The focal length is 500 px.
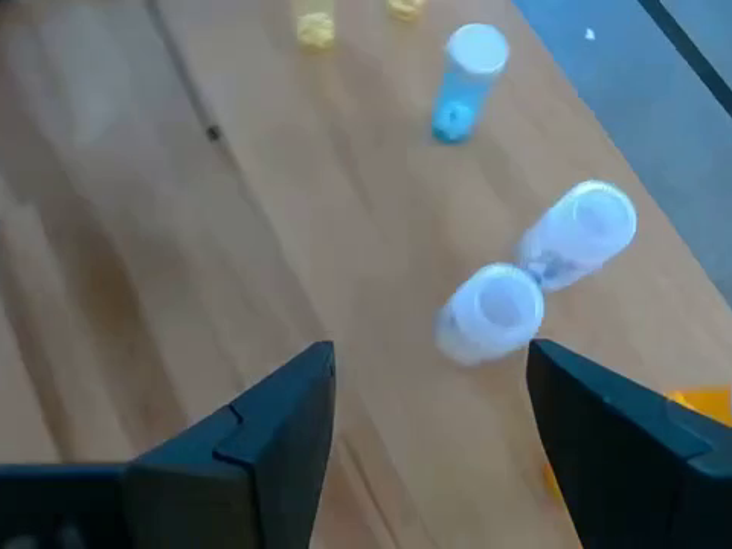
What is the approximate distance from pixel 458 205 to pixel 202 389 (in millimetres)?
232

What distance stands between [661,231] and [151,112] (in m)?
0.40

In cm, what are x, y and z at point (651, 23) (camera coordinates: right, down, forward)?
(92.2, -80.9, 153.2)

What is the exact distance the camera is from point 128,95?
0.43m

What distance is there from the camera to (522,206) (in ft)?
0.85

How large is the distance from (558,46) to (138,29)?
1.39m

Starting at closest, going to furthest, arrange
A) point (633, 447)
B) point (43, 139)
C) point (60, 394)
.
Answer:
point (633, 447) < point (60, 394) < point (43, 139)

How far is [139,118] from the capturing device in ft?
1.40

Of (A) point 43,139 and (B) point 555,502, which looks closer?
(B) point 555,502

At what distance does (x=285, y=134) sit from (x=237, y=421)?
219mm

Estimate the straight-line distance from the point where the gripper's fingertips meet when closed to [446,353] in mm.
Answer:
130

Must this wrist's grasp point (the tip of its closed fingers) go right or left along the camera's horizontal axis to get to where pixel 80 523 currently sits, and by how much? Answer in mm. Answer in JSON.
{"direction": "left", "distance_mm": 38}

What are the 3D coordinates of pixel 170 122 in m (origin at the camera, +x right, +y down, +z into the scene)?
(-0.165, -0.129, 0.428)

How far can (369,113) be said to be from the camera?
272mm

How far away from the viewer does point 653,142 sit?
1.39 metres

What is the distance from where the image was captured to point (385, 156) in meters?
0.27

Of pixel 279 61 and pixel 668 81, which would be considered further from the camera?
pixel 668 81

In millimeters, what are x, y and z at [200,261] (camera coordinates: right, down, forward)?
(-128, -10, 394)

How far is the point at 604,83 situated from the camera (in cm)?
144.6

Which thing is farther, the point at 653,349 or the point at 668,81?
the point at 668,81

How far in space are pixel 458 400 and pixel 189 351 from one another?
0.738 feet

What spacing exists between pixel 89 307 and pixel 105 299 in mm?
13

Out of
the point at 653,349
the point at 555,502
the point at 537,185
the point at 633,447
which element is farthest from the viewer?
the point at 537,185

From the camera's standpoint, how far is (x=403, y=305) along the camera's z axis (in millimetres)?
241

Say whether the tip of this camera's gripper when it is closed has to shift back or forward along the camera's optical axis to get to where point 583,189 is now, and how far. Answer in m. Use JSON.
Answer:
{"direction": "forward", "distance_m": 0.090}

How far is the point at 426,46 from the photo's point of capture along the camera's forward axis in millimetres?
287

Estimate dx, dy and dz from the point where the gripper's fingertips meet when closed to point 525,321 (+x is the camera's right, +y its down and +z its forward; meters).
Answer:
(0.043, -0.001, 0.073)
